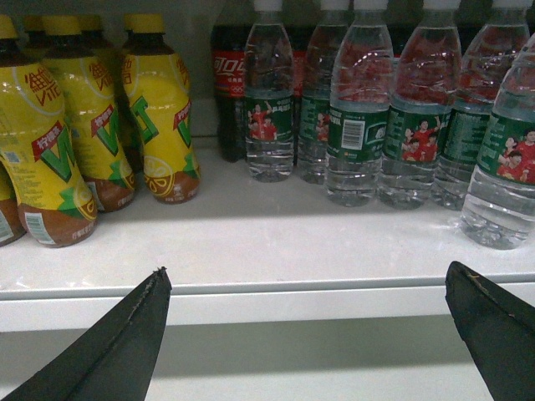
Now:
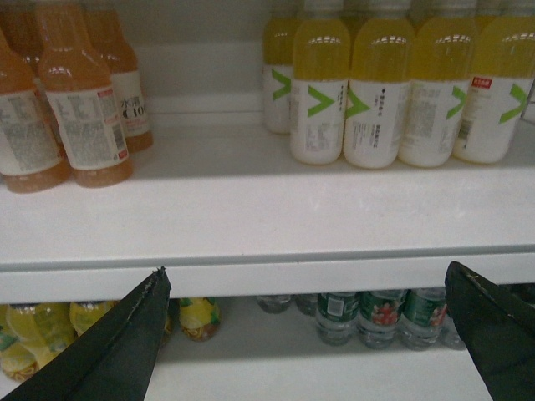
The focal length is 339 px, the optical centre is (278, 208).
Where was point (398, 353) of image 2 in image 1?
[434, 214]
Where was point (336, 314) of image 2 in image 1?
[353, 149]
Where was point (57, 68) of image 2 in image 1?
out of view
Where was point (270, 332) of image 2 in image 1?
[265, 197]
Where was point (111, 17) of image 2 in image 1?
out of view
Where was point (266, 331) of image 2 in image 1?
[259, 196]
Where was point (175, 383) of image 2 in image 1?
[133, 238]
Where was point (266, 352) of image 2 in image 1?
[258, 213]
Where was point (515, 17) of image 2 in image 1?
out of view
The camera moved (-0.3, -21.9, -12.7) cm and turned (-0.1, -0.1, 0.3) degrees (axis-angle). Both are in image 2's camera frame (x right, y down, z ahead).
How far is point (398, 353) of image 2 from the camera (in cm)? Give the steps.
In image 1: (434, 214)
Lens distortion: small
Corrected for the turn = (434, 214) rotated by (0.1, 0.1, -0.3) degrees = (435, 213)
Parallax in y = 213 - 353 = -140 px
Pixels from centre = 213 - 208 = 5 px
Depth = (focal length × move down - pixels from centre × move ahead) / parallax = (339 × (-21.9) - 5 × (-12.7)) / (-140) = (-7424.1 - (-63.5)) / (-140) = -7360.6 / (-140) = 52.6 cm
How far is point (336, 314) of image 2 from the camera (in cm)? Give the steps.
In image 1: (353, 149)
Lens distortion: small
Corrected for the turn = (353, 149) rotated by (0.1, 0.1, -0.3) degrees = (353, 148)
Parallax in y = 148 - 314 = -166 px
Pixels from centre = 148 - 208 = -60 px
Depth = (focal length × move down - pixels from centre × move ahead) / parallax = (339 × (-21.9) - (-60) × (-12.7)) / (-166) = (-7424.1 - 762) / (-166) = -8186.1 / (-166) = 49.3 cm
